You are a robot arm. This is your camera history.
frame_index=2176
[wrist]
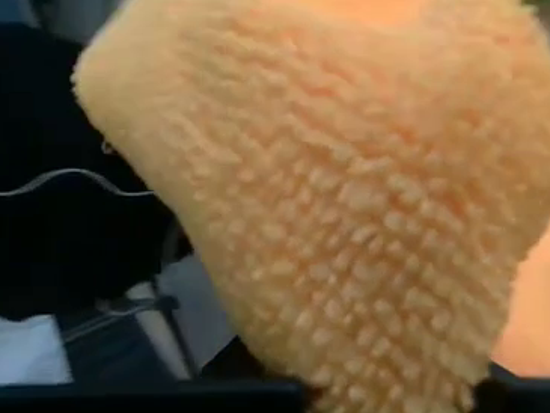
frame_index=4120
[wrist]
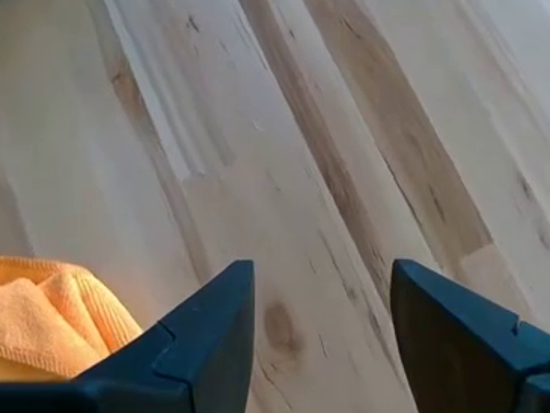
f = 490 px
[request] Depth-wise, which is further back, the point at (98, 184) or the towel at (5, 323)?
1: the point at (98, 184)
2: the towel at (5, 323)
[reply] 1: the point at (98, 184)
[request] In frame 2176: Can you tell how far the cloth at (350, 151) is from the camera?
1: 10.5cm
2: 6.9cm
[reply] 2: 6.9cm
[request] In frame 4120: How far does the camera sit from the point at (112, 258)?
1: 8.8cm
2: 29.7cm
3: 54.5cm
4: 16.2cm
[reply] 2: 29.7cm
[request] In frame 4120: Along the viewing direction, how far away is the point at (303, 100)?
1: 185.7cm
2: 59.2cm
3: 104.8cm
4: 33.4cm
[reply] 4: 33.4cm
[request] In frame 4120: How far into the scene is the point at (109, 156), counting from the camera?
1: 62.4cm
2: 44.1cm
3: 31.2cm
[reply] 3: 31.2cm
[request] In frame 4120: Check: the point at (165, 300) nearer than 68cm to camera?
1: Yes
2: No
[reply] 1: Yes
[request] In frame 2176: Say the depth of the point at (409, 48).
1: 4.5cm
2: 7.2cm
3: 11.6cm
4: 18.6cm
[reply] 2: 7.2cm
